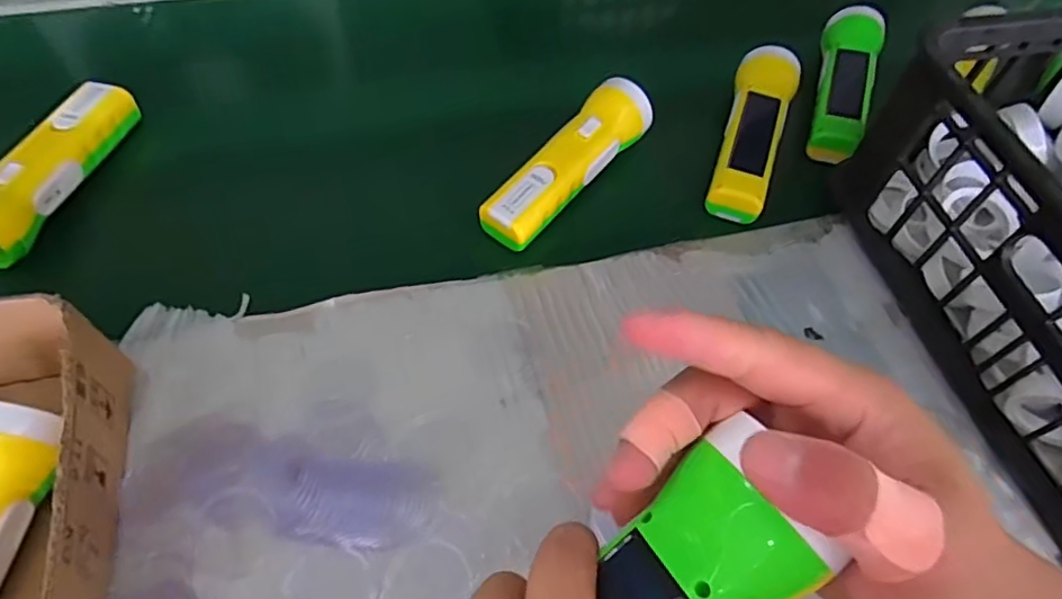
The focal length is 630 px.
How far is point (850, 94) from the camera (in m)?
0.533
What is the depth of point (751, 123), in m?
0.498
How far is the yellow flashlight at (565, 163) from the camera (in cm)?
48.0
